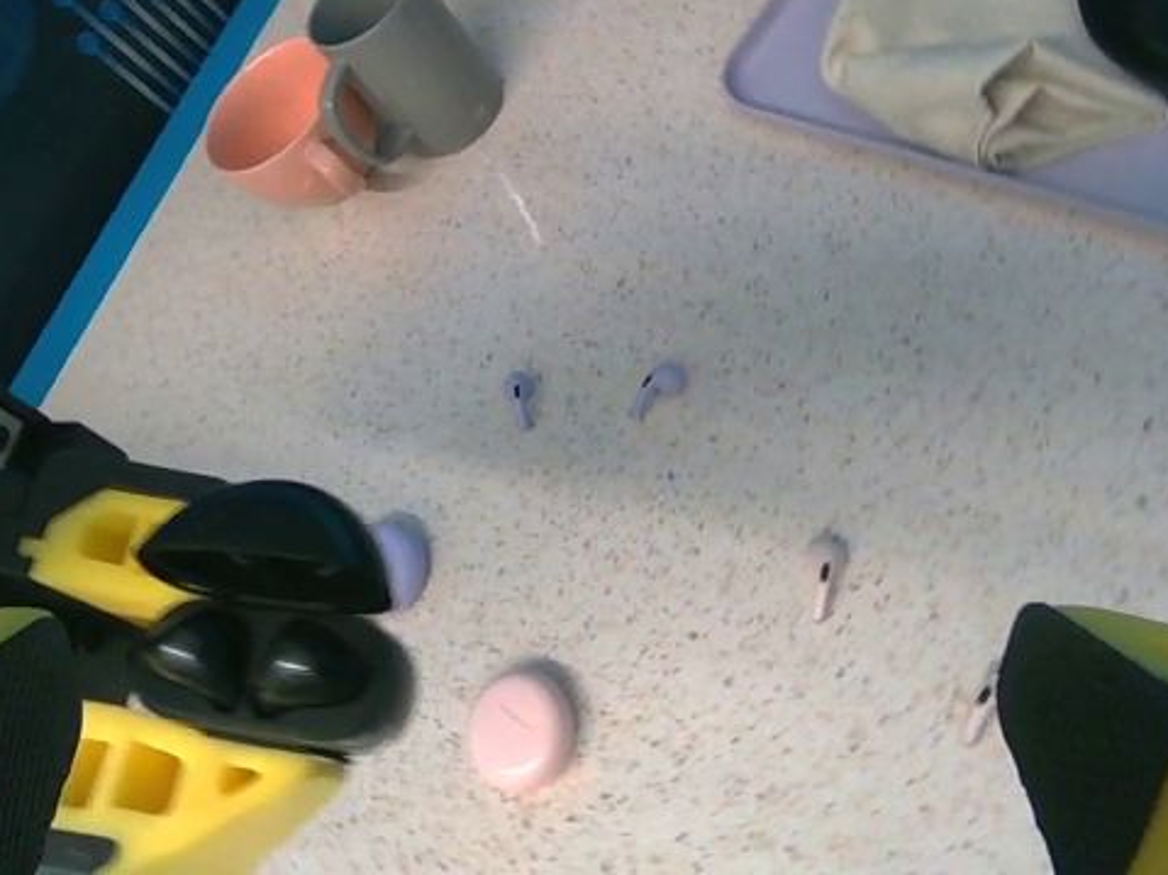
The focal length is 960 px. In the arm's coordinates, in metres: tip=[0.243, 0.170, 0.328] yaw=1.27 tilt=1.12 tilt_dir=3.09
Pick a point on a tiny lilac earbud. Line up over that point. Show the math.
Tiny lilac earbud: at (669, 381)
Where the gripper would land: (966, 865)
Offset right in the picture ≈ -0.085 m
Offset up in the picture ≈ 0.209 m
Picture right, in the arm's axes = (cos(yaw), sin(yaw)) = (cos(1.27), sin(1.27)) = (0.296, 0.955)
Picture up, in the arm's axes = (-sin(yaw), cos(yaw)) = (-0.955, 0.296)
Move = offset right × picture right + offset up × picture up = -0.085 × (0.296, 0.955) + 0.209 × (-0.955, 0.296) = (-0.225, -0.019) m
Target = tip + move = (0.243, 0.170) + (-0.225, -0.019) = (0.018, 0.151) m
Length of the move = √((-0.225)² + (-0.019)²) = 0.226 m
Lined up before moving (within 0.02 m)? 0.226 ≥ 0.02, so no
